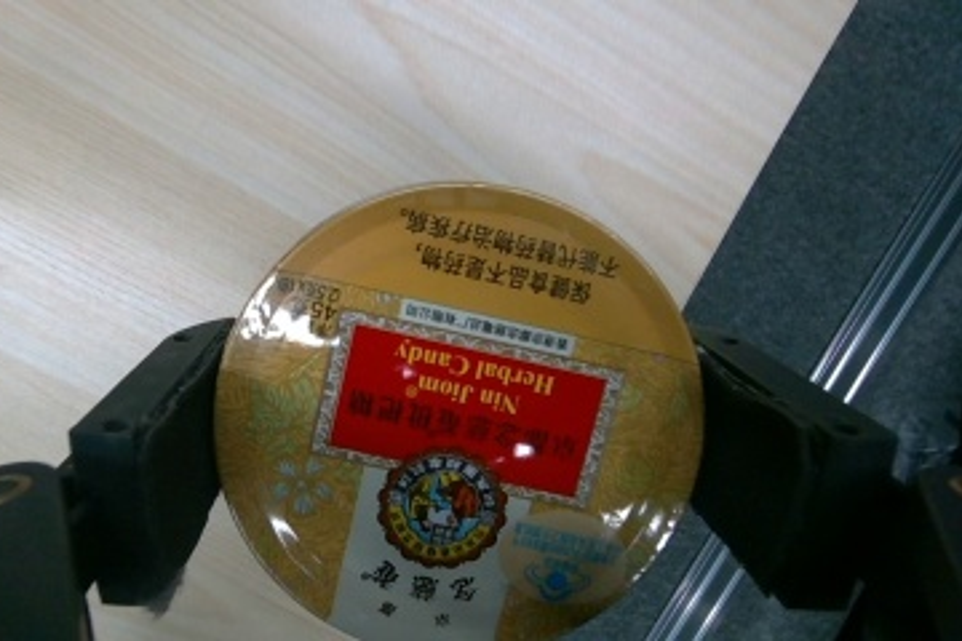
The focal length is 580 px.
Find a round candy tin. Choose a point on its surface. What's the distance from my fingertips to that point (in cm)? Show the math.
Where the fingertips would meet: pixel (443, 353), depth ≈ 11.2 cm
Round candy tin: pixel (458, 383), depth ≈ 7.0 cm
Ahead = object depth − fingertip depth = 7.0 − 11.2 = -4.2 cm
Right of the fingertips ≈ -0.1 cm
Down from the fingertips ≈ 0.1 cm
Straight-line distance = √(ahead² + right² + down²) = √((-4.2)² + (-0.1)² + 0.1²) = 4.2 cm
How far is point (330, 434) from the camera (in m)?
0.071
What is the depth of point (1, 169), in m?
0.178
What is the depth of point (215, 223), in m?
0.185
